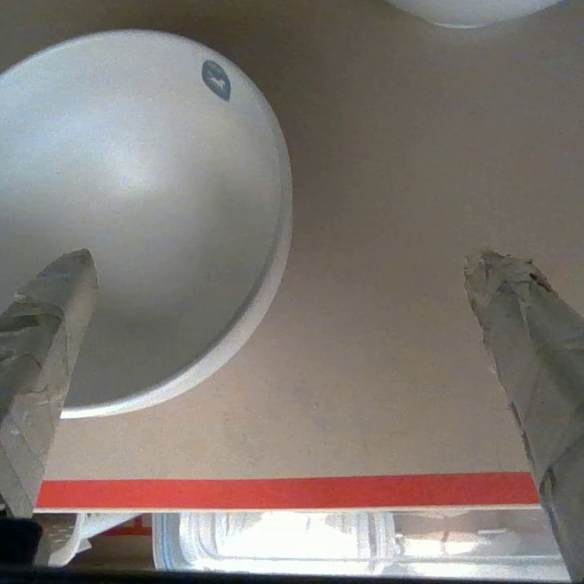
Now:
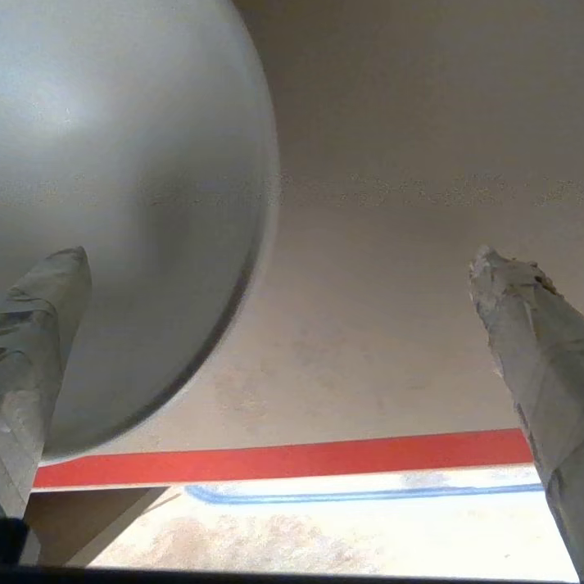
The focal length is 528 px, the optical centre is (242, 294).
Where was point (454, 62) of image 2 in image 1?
[435, 177]
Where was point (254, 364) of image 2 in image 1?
[260, 405]
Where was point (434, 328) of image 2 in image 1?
[417, 381]
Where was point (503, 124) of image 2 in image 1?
[473, 223]
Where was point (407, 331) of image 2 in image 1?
[394, 382]
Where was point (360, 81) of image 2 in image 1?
[362, 186]
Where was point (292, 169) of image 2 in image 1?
[304, 248]
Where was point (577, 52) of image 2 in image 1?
[528, 175]
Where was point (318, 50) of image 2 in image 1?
[330, 162]
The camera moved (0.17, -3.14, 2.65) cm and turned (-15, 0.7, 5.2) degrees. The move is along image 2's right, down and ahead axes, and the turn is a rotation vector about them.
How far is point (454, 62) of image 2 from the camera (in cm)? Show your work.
Match in image 1: (435, 177)
Lens distortion: small
Without the rotation = (435, 177) rotated by (15, -0.7, -5.2) degrees = (428, 1)
Disparity in y = 1 − 62 = -61 px
Pixels from centre = 1 − 294 = -293 px
Depth = (focal length × move down − pixels from centre × move ahead) / disparity = (528 × (-3.14) − (-293) × 2.65) / (-61) = (-1657.92 − (-776.45)) / (-61) = -881.47 / (-61) = 14.5 cm
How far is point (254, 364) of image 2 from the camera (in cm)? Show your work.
Match in image 1: (260, 405)
Lens distortion: small
Without the rotation = (260, 405) rotated by (15, -0.7, -5.2) degrees = (257, 264)
Disparity in y = 264 − 364 = -100 px
Pixels from centre = 264 − 294 = -30 px
Depth = (focal length × move down − pixels from centre × move ahead) / disparity = (528 × (-3.14) − (-30) × 2.65) / (-100) = (-1657.92 − (-79.5)) / (-100) = -1578.42 / (-100) = 15.8 cm
